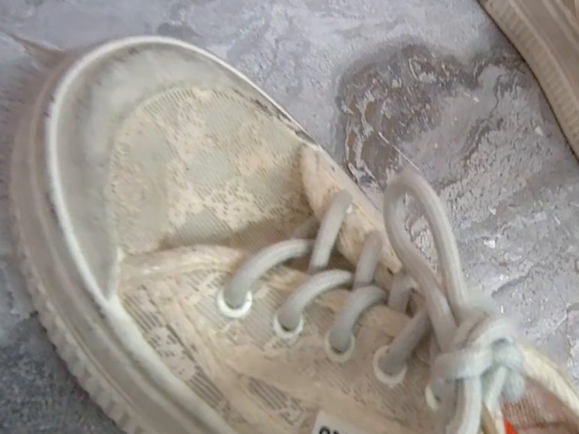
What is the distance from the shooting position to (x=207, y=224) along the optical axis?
0.162 metres

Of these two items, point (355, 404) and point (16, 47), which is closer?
point (355, 404)

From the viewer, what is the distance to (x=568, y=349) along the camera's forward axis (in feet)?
0.727

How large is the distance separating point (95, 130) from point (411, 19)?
200 millimetres

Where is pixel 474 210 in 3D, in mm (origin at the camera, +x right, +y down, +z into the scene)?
(92, -3, 243)

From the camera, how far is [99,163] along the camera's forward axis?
15.1cm

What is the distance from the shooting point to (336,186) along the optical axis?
16.4 centimetres

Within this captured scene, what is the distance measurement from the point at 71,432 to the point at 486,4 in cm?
29.8

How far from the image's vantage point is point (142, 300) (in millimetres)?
141

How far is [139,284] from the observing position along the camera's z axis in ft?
0.465

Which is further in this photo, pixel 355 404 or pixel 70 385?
pixel 70 385

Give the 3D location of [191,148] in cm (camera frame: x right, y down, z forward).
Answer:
(-2.7, -1.8, 16.7)

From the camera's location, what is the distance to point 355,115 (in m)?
0.249

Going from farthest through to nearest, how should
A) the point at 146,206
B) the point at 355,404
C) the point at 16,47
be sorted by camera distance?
the point at 16,47, the point at 146,206, the point at 355,404

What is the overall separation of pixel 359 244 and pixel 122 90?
0.247ft

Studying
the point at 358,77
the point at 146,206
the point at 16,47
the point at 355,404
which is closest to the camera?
the point at 355,404

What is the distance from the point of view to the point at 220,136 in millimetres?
170

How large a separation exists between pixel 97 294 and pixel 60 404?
0.048 m

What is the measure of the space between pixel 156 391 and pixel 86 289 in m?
0.029

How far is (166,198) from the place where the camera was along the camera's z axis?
0.516 feet

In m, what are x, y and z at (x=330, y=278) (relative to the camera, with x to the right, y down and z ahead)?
(0.011, 0.016, 0.137)

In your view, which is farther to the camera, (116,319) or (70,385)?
(70,385)

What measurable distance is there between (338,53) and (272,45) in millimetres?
33
